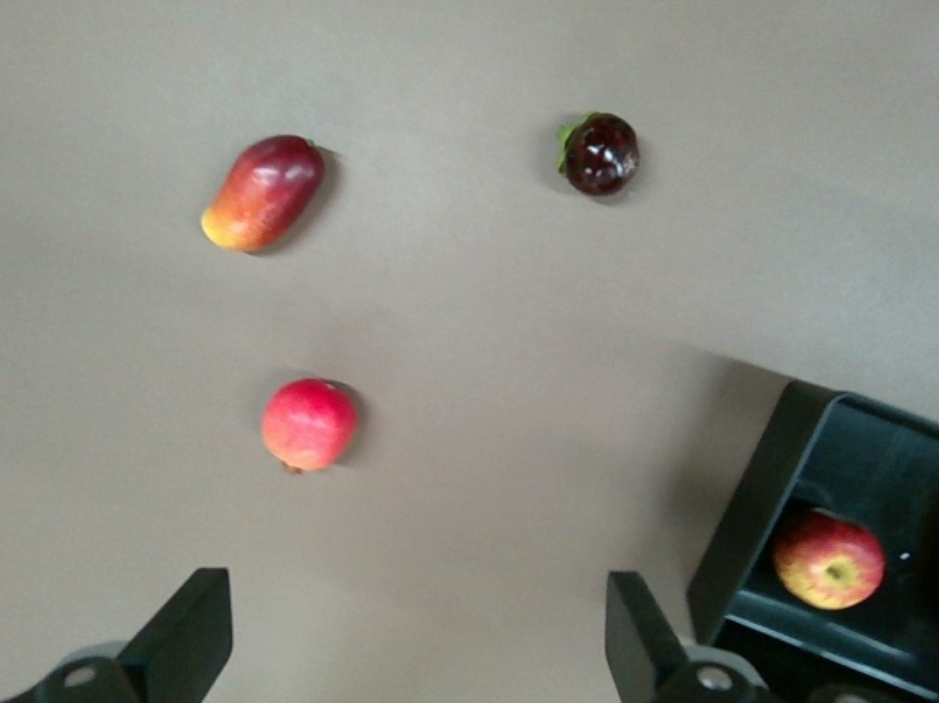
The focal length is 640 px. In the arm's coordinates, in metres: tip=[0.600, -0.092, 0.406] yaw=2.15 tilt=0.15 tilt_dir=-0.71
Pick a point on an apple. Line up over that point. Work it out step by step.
Apple: at (827, 560)
Spot straight below the gripper: (512, 373)
Error right in the picture ≈ 0.245 m
Error up in the picture ≈ -0.135 m
Picture right, in the arm's axes = (cos(yaw), sin(yaw)) = (cos(2.15), sin(2.15)) = (-0.547, 0.837)
Picture up, in the arm's axes = (-sin(yaw), cos(yaw)) = (-0.837, -0.547)
Move = error right · picture right + error up · picture up = 0.245 · (-0.547, 0.837) + (-0.135) · (-0.837, -0.547) = (-0.021, 0.279) m
Goal = tip + move = (0.600, -0.092) + (-0.021, 0.279) = (0.579, 0.187) m
Distance to move = √((-0.021)² + 0.279²) = 0.280 m
Lined up before the move (within 0.02 m)? 0.280 ≥ 0.02, so no
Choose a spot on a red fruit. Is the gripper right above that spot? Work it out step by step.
Red fruit: at (308, 420)
Spot straight below the gripper: (512, 373)
Error right in the picture ≈ -0.167 m
Error up in the picture ≈ -0.033 m
Picture right, in the arm's axes = (cos(yaw), sin(yaw)) = (cos(2.15), sin(2.15)) = (-0.547, 0.837)
Picture up, in the arm's axes = (-sin(yaw), cos(yaw)) = (-0.837, -0.547)
Move = error right · picture right + error up · picture up = -0.167 · (-0.547, 0.837) + (-0.033) · (-0.837, -0.547) = (0.119, -0.122) m
Goal = tip + move = (0.600, -0.092) + (0.119, -0.122) = (0.719, -0.214) m
Distance to move = √(0.119² + (-0.122)²) = 0.170 m
Lined up (within 0.02 m)? 0.170 ≥ 0.02, so no
